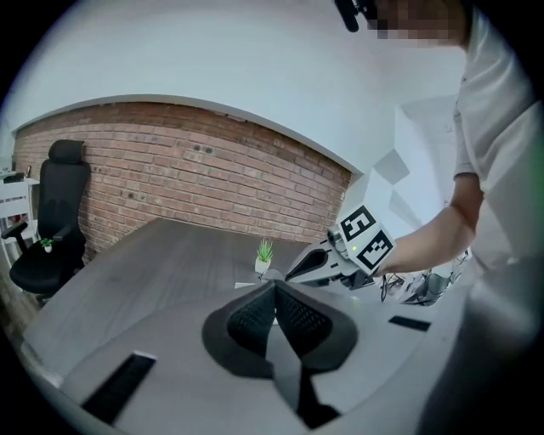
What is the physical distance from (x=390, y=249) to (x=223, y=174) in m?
0.800

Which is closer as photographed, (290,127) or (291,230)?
(290,127)

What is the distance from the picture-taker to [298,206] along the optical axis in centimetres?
91.8

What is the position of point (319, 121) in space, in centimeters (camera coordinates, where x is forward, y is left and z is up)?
(65.4, -29.0, 60.2)

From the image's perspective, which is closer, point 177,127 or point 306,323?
point 306,323

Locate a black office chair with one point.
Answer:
(58, 222)

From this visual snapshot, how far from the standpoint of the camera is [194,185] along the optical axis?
686 mm

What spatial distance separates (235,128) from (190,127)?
0.897ft

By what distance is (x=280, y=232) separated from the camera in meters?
0.926

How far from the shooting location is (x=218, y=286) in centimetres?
33.8

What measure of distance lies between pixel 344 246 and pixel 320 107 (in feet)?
2.926

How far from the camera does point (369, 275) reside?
166mm

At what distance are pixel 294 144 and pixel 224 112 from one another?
478 millimetres

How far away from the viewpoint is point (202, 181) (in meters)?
0.694

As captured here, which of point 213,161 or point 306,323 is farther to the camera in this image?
point 213,161

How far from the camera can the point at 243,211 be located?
2.665 ft

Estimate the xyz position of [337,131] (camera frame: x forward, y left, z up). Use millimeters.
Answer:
(704, -432, 581)

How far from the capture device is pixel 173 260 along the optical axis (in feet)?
1.215
